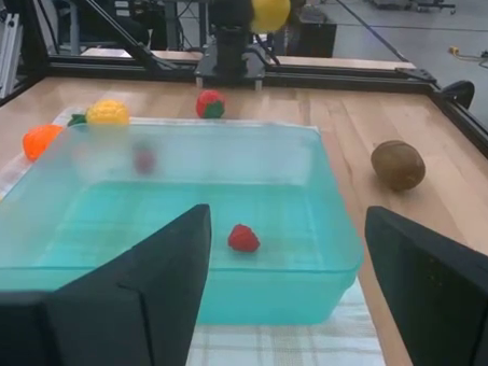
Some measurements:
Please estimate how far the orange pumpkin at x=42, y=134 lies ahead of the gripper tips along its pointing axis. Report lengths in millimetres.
288 millimetres
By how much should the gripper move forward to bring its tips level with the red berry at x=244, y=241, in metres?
0.163 metres
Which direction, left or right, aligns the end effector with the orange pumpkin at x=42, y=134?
Left
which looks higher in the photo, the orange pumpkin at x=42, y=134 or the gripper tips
The orange pumpkin at x=42, y=134
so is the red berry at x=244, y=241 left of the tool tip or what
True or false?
True
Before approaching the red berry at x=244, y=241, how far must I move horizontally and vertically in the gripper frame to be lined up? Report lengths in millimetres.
Left by 16 millimetres; down by 105 millimetres
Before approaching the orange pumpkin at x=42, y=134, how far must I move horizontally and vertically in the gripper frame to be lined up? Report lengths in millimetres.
Left by 247 millimetres; down by 43 millimetres
